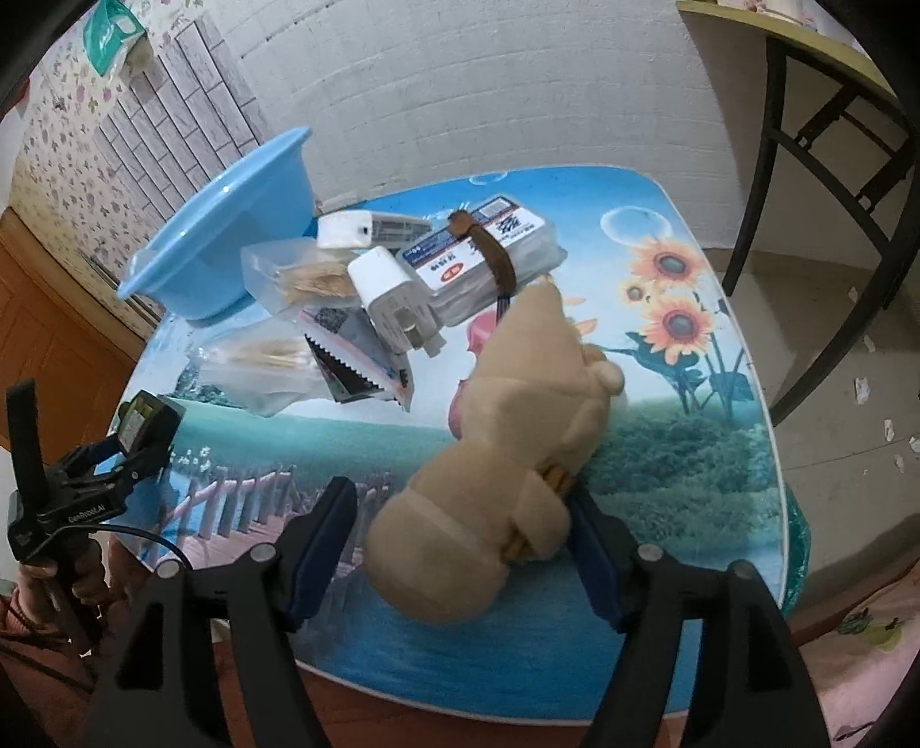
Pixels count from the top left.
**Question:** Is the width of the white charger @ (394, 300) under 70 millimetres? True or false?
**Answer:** true

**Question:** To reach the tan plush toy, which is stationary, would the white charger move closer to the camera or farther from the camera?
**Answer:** closer

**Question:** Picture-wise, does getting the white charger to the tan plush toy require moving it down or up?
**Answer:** down

